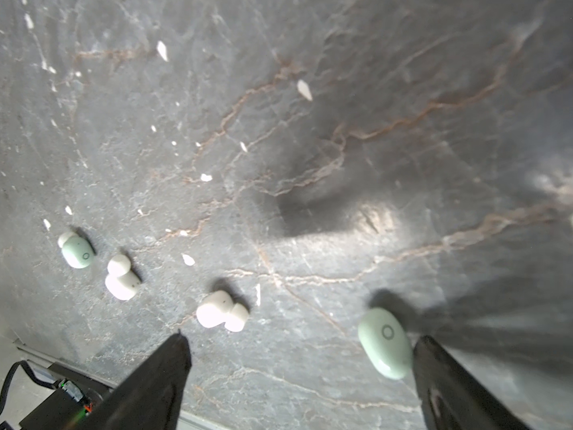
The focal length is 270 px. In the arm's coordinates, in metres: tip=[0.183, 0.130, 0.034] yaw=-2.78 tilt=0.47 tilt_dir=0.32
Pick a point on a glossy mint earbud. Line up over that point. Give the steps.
Glossy mint earbud: at (384, 339)
Where the gripper would land: (326, 296)
Gap right in the picture ≈ 0.026 m
Gap up in the picture ≈ 0.001 m
Picture right, in the arm's axes = (cos(yaw), sin(yaw)) = (cos(-2.78), sin(-2.78)) = (-0.935, -0.354)
Picture up, in the arm's axes = (-sin(yaw), cos(yaw)) = (0.354, -0.935)
Move = gap right × picture right + gap up × picture up = 0.026 × (-0.935, -0.354) + 0.001 × (0.354, -0.935) = (-0.024, -0.010) m
Target = tip + move = (0.183, 0.130) + (-0.024, -0.010) = (0.159, 0.120) m
Distance to move = √((-0.024)² + (-0.010)²) = 0.026 m
Lined up before the move (within 0.02 m)? 0.026 ≥ 0.02, so no
